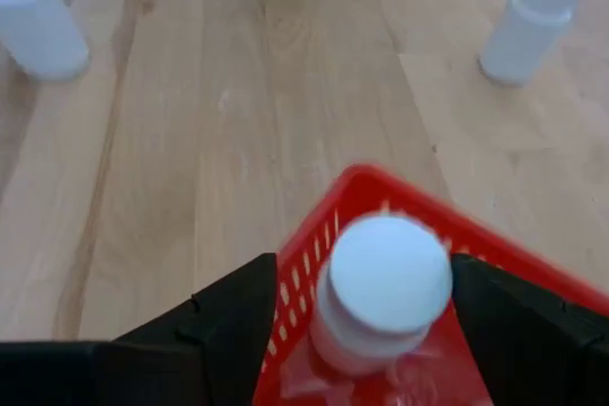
Q1. Is the red basket seen at <365, 192> still farther away than 23 mm along the line the tool tip is pointing?
A1. yes

Q2. The bottle seen at <534, 21> and the white cap seen at <390, 275>, which one is more close to the robot fingers?
A2. the white cap

Q3. Where do I need to move, side to side and up and down, to be pointing at the red basket seen at <365, 192>?
A3. right by 5 mm / up by 10 mm

